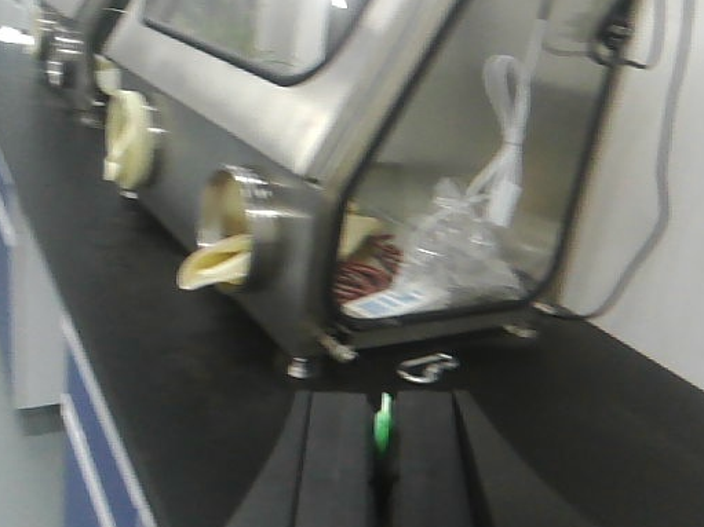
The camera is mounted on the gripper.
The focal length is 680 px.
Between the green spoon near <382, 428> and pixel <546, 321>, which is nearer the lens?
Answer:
The green spoon near <382, 428>.
